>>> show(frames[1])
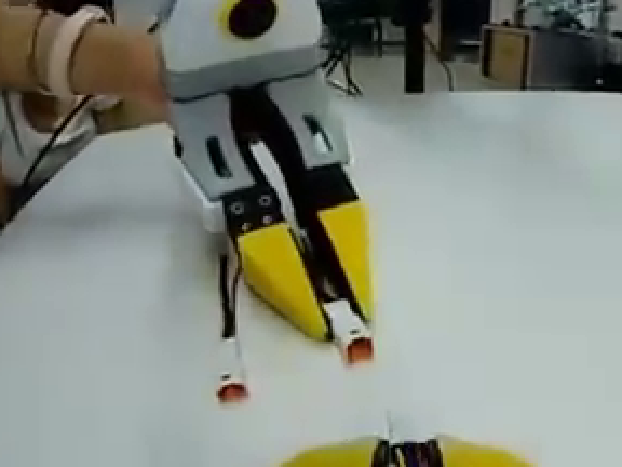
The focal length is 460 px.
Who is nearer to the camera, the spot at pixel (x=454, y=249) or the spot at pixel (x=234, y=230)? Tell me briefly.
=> It's the spot at pixel (x=234, y=230).
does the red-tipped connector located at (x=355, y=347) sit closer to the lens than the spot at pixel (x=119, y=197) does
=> yes
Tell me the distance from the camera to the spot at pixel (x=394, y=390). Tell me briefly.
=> 14.9 centimeters, roughly.
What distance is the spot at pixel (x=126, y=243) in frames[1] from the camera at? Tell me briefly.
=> I'd estimate 27.2 centimeters.
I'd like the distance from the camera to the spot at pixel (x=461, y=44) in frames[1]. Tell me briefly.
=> Close to 523.5 centimeters.
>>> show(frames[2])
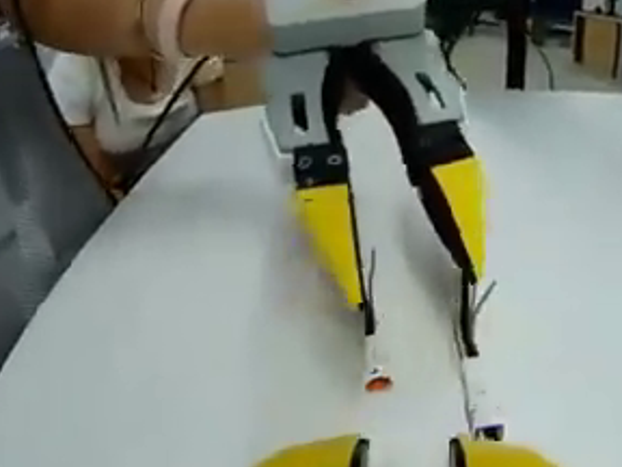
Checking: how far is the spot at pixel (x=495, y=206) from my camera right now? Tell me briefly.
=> 29.0 centimeters, roughly.
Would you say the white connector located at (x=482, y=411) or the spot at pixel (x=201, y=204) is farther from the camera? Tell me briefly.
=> The spot at pixel (x=201, y=204), I'd say.
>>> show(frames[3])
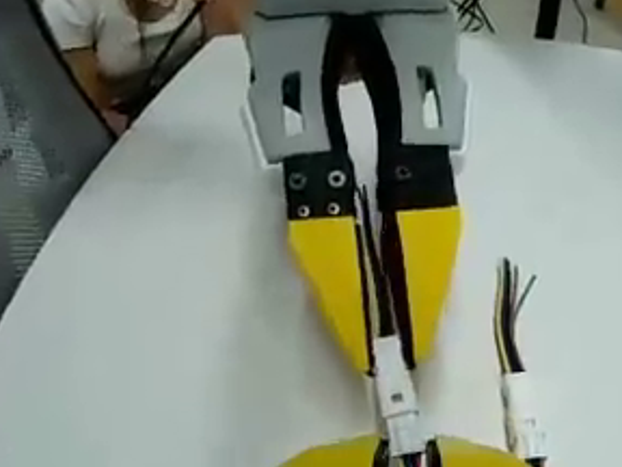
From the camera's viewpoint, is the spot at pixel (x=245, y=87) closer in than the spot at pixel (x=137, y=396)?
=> no
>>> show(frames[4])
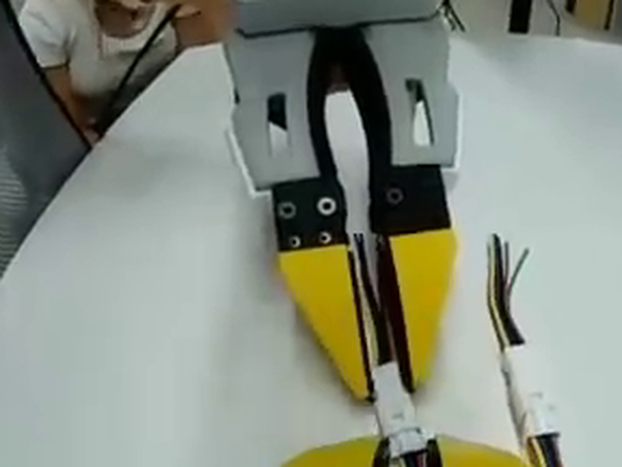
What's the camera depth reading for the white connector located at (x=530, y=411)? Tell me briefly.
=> It's 12.3 centimeters away.
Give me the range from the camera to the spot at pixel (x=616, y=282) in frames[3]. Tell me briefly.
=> 18.6 centimeters, roughly.
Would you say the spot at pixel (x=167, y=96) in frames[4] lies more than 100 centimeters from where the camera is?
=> no
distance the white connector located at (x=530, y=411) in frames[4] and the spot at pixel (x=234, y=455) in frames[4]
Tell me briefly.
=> About 9.4 centimeters apart.
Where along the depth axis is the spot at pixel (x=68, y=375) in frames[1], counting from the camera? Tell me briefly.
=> Around 16.8 centimeters.
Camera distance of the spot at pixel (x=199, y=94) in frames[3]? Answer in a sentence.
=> The spot at pixel (x=199, y=94) in frames[3] sits about 39.1 centimeters away.
